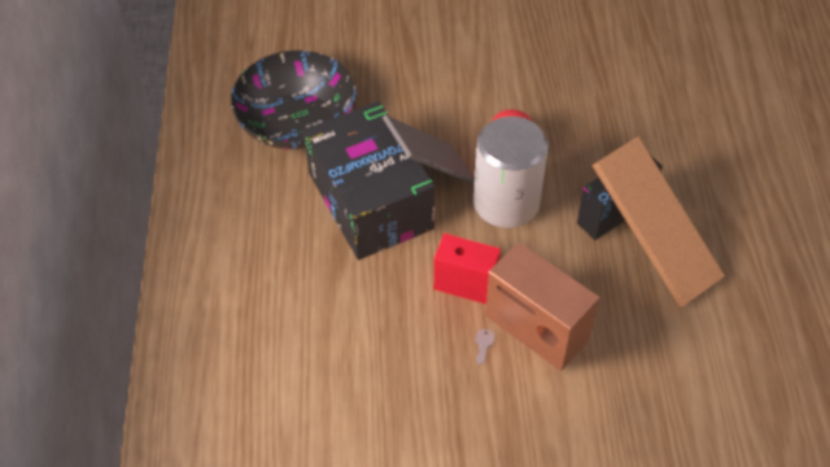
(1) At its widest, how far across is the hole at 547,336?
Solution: ~2.8 centimeters.
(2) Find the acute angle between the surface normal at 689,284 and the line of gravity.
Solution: ~30 deg.
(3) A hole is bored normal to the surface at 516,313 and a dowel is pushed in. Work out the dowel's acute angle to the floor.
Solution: ~1 deg.
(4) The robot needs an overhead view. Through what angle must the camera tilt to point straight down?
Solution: ~36 deg.
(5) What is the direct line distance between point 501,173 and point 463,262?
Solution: ~10.2 centimeters.
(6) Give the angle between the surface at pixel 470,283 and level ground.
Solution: ~90 deg.
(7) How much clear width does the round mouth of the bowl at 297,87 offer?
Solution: ~14.3 centimeters.
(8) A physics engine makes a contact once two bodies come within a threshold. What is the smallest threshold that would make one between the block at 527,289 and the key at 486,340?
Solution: ~1.1 centimeters.
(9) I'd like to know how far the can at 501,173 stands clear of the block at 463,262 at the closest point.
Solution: ~6.5 centimeters.
